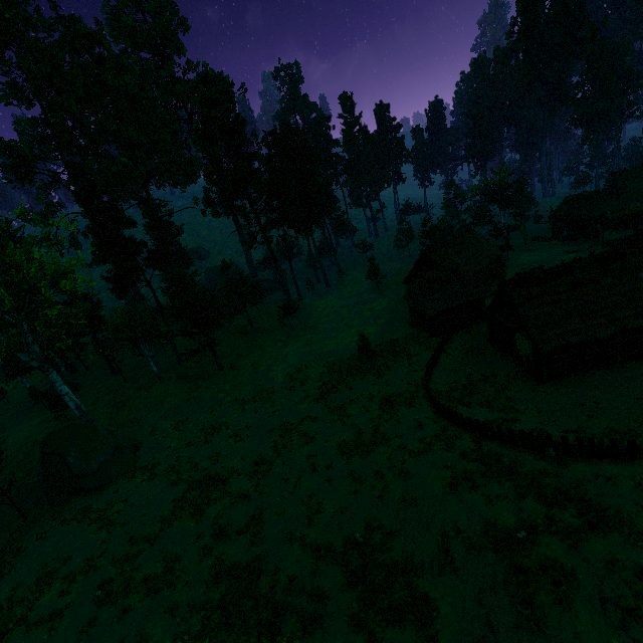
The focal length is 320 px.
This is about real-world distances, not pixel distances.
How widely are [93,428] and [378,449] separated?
27.4 metres

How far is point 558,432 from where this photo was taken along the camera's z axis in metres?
20.1

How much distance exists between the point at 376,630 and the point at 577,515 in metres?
9.69

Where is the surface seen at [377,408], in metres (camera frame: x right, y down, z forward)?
(4.73, 7.37, 27.28)

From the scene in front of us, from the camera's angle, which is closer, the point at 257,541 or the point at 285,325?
the point at 257,541

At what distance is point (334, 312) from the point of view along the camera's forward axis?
52688 mm

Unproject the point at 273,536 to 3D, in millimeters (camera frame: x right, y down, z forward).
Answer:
(-2772, 12458, 18672)

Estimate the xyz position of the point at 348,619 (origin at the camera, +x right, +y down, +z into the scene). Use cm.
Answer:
(115, 1283, 1385)

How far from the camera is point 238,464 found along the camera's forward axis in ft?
84.5

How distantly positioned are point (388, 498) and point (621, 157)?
336 feet

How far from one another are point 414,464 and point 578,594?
8.83m

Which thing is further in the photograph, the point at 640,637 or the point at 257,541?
the point at 257,541

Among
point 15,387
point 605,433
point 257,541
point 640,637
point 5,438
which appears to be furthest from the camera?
point 15,387

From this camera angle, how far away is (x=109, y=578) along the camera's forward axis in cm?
1892

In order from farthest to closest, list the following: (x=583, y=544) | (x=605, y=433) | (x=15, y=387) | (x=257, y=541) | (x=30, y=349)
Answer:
1. (x=15, y=387)
2. (x=30, y=349)
3. (x=605, y=433)
4. (x=257, y=541)
5. (x=583, y=544)

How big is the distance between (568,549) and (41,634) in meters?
25.9

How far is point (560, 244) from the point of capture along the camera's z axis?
52.4 metres

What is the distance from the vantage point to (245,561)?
1758 centimetres

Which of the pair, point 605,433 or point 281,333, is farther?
point 281,333

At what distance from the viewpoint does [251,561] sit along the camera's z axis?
17.5 metres

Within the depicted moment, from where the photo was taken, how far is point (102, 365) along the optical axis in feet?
181

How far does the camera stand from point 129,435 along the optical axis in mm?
32531

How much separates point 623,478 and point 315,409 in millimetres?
21037
